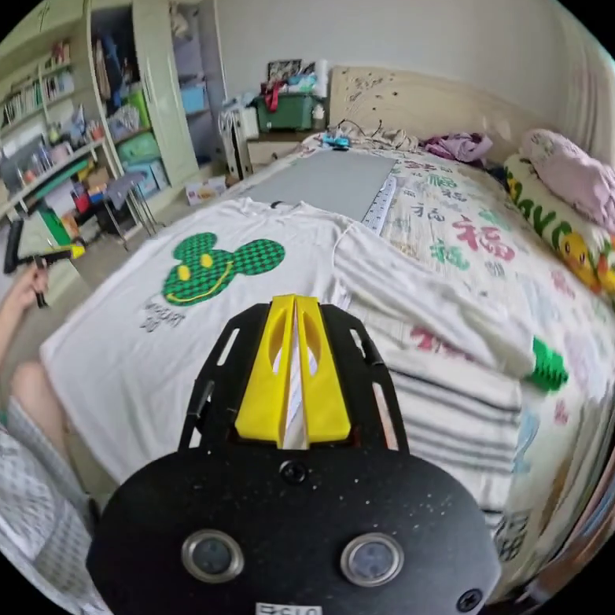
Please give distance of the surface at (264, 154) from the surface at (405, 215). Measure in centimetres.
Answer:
Somewhere around 164.0 centimetres.
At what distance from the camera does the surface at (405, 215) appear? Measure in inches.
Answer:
Close to 25.6 inches.
